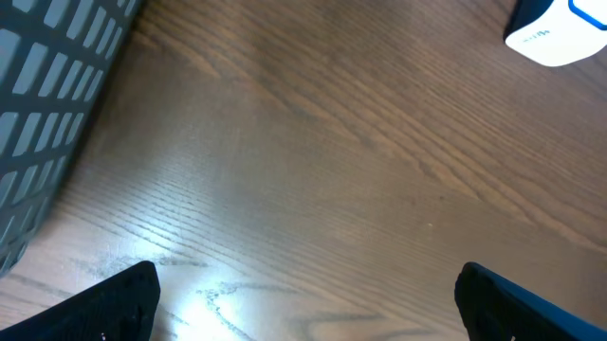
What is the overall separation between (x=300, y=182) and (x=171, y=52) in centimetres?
17.8

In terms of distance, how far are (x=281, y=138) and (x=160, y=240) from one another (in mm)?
158

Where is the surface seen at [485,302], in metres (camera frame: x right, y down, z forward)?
(0.047, 0.034, 0.080)

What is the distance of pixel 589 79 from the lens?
1.336 feet

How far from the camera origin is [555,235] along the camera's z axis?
0.430 m

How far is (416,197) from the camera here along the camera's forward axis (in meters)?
0.369

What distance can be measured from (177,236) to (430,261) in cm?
29.9

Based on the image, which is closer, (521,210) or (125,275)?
(125,275)

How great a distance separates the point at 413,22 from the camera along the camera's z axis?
0.338 meters

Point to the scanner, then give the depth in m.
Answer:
(557, 34), 0.326 m

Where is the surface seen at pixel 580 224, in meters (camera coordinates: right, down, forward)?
(0.397, 0.076, 0.439)

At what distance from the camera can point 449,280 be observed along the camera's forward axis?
1.302 feet

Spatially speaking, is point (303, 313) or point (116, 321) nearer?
point (116, 321)

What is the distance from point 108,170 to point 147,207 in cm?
5.0

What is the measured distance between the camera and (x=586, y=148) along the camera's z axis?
423 millimetres

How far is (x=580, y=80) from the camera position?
15.92 inches

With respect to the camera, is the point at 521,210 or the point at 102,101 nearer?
the point at 102,101

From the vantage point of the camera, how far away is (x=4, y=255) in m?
0.221
